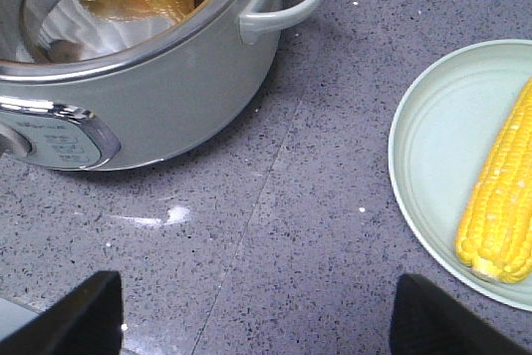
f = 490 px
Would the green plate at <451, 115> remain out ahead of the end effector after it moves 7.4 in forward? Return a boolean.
True

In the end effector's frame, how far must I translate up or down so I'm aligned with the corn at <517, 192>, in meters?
0.043 m down

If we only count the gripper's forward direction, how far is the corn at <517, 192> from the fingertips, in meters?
0.184 m

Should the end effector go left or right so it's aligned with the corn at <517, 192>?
Right

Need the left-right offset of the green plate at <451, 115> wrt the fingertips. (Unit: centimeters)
14.0 cm to the right

